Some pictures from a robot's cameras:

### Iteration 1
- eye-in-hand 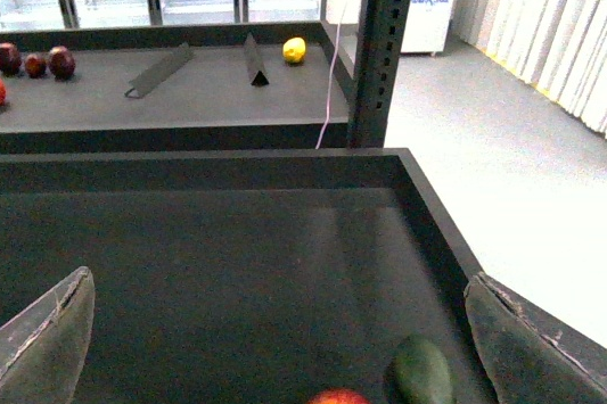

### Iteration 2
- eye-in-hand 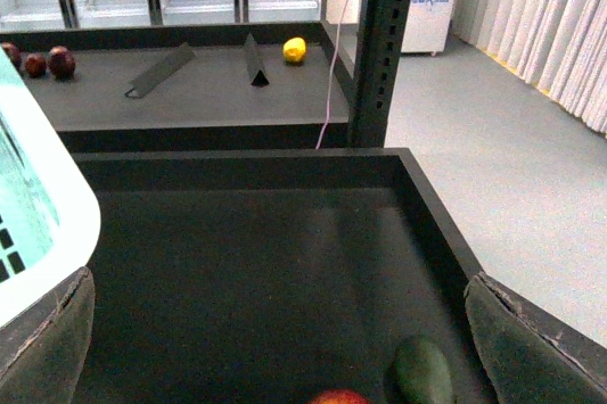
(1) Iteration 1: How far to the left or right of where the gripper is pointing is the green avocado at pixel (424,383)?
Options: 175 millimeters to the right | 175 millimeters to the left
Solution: 175 millimeters to the right
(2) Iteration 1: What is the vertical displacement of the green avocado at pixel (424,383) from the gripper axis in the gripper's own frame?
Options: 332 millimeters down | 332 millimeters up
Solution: 332 millimeters down
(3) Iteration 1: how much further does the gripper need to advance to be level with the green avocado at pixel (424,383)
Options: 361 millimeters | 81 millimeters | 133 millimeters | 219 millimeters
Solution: 219 millimeters
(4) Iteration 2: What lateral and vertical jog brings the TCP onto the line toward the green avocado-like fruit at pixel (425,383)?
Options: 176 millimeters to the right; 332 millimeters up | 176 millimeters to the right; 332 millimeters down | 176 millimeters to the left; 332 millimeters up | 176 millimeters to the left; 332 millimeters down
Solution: 176 millimeters to the right; 332 millimeters down
